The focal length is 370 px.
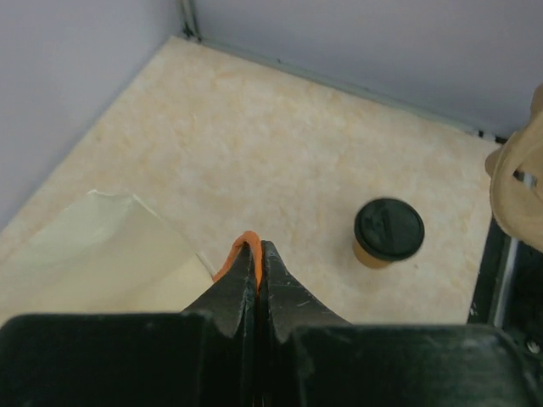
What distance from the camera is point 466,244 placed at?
57.1cm

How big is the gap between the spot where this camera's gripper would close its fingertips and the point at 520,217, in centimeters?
14.0

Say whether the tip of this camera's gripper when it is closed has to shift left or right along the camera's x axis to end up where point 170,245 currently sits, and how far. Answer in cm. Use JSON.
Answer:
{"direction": "left", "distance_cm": 14.9}

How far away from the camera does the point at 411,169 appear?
2.084 feet

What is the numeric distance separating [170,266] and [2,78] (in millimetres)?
353

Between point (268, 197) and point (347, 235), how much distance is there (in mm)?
140

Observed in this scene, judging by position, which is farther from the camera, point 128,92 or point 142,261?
point 128,92

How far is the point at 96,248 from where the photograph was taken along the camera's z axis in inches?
21.31

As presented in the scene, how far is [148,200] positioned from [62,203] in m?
0.146

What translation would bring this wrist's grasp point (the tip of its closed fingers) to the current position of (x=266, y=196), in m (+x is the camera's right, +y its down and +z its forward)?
(-0.003, -0.031, 0.460)

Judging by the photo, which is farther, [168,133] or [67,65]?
[168,133]

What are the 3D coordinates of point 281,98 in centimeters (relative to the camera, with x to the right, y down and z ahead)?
(1.8, -20.2, 70.9)

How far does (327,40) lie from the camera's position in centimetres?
72.5

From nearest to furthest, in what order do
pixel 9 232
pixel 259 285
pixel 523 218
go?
pixel 259 285 < pixel 523 218 < pixel 9 232

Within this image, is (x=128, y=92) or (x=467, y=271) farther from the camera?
(x=128, y=92)

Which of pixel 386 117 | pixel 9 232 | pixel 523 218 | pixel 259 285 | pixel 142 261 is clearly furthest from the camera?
pixel 386 117

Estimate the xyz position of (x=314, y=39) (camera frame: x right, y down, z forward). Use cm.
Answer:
(8.5, -32.8, 73.3)

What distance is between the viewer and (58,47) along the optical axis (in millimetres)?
555

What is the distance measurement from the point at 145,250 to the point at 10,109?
286 mm

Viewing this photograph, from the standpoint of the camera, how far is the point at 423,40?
642mm

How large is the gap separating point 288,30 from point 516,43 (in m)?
0.398

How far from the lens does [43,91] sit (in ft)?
1.841

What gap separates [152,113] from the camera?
69.3cm

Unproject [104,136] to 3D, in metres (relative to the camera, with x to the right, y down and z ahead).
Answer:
(-0.309, -0.123, 0.667)

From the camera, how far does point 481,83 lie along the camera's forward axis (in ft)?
2.169

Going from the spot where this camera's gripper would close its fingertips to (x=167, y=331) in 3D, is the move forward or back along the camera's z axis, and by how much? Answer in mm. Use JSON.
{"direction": "back", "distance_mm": 116}

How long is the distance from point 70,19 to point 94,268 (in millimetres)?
387
